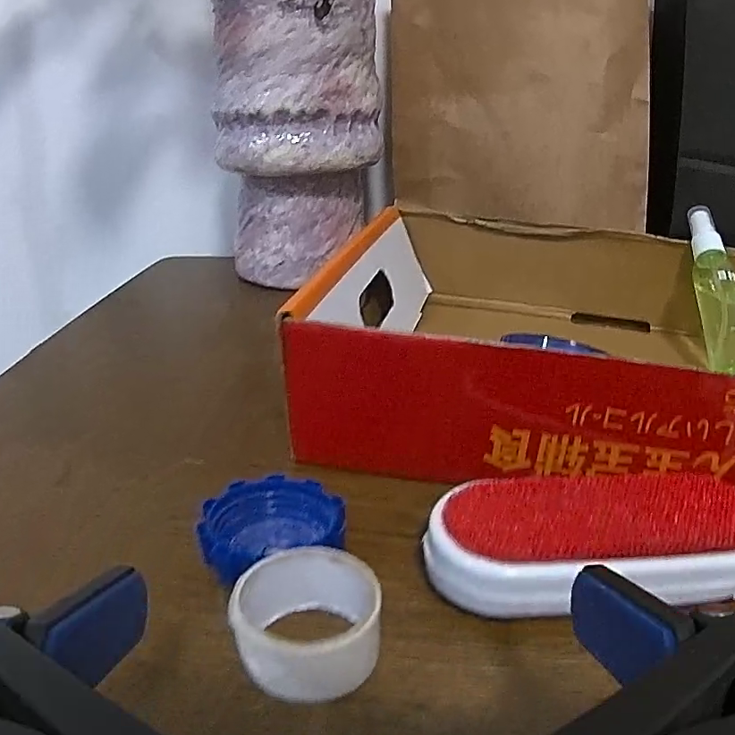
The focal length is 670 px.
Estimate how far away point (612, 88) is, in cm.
43.7
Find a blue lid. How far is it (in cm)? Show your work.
Pixel: (257, 519)
Opposite edges: (199, 546), (338, 498)
Span in the image = √((338 − 199)² + (546 − 498)²) = 147 px
Actual span ≈ 5.4 cm
Depth = focal length × actual span / span in the image = 670 × 5.4 / 147 = 24.6 cm
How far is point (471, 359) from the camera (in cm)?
25.4
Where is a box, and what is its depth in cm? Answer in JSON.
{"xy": [401, 381], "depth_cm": 26.6}
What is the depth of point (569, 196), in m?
0.470
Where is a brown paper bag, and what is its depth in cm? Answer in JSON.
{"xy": [515, 66], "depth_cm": 45.0}
